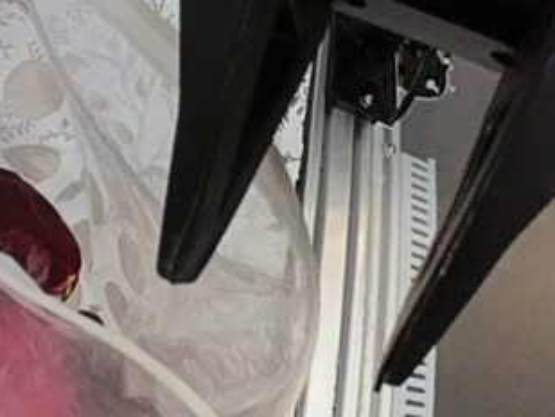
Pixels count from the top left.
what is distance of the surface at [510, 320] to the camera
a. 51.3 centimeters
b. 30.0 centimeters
a
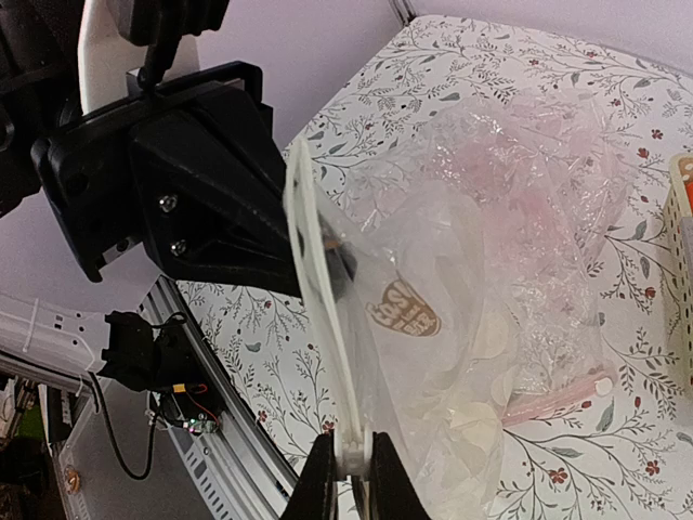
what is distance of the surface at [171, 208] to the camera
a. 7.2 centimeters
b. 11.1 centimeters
b
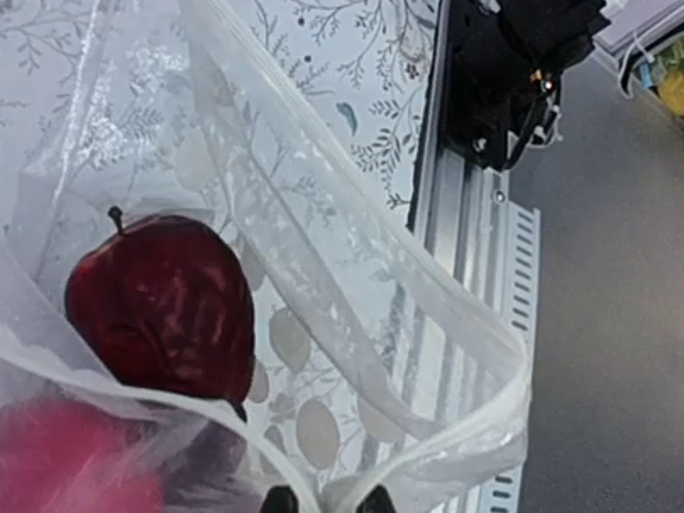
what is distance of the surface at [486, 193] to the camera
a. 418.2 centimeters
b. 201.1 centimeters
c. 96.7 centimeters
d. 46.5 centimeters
d
